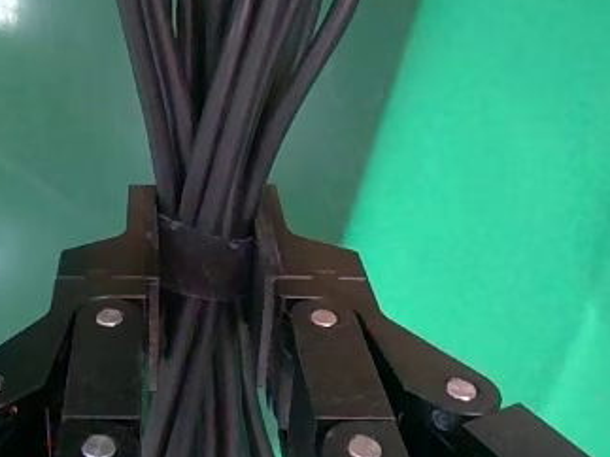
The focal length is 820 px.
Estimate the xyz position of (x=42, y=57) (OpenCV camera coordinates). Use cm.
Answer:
(-17.4, -11.4, 52.3)

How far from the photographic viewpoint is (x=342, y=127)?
41.3cm

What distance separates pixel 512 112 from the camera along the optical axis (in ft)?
1.208

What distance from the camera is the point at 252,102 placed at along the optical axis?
0.145 m

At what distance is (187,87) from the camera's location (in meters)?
0.150

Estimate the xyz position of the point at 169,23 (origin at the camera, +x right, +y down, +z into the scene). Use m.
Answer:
(-0.025, -0.037, 0.146)

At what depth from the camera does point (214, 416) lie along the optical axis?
0.157 metres

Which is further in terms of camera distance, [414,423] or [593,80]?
[593,80]

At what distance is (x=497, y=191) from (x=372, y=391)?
11.14 inches

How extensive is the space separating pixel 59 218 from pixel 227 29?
0.433 m

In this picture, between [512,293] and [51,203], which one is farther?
[51,203]

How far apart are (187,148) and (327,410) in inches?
2.53

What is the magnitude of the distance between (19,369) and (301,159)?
328 millimetres

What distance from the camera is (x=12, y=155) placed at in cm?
56.2

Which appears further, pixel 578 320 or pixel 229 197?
pixel 578 320

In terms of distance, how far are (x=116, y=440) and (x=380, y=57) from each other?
322 mm

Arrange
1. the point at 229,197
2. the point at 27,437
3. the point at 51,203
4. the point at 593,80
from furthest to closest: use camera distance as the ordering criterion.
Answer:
the point at 51,203 > the point at 593,80 > the point at 229,197 > the point at 27,437

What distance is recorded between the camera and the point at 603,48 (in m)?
0.345

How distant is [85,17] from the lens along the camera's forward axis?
0.494 metres

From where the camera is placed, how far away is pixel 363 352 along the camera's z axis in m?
0.117

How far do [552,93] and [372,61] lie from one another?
0.268 feet

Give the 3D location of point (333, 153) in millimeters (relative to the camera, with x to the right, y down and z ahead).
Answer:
(12, -37, 418)

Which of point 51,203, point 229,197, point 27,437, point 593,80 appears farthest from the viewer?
point 51,203
